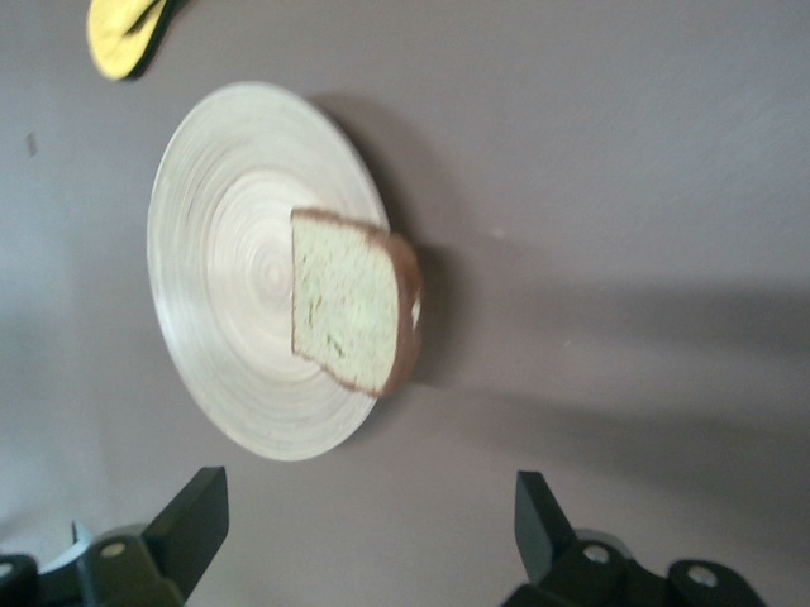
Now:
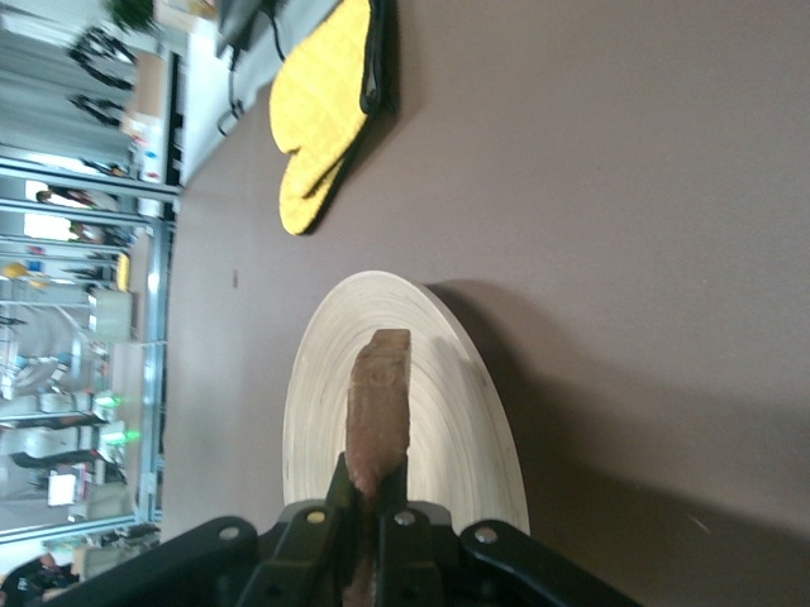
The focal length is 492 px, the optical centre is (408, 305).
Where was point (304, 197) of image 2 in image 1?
[126, 33]
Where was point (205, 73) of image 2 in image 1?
out of view
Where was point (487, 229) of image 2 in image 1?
[335, 50]
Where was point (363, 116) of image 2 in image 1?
out of view
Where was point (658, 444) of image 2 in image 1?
[471, 189]
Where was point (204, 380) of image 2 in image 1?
[7, 270]
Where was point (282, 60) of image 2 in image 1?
out of view
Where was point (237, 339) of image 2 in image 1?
[51, 212]
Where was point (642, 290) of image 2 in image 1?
[457, 83]
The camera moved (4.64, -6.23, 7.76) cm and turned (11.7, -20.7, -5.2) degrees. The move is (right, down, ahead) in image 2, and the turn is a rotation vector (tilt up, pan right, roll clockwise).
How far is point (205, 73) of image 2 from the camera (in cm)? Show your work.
Same point in image 1: out of view, so can't triangulate
Estimated depth ≈ 113.1 cm
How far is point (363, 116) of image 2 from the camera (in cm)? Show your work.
Same point in image 1: out of view, so can't triangulate
Estimated depth ≈ 40.0 cm
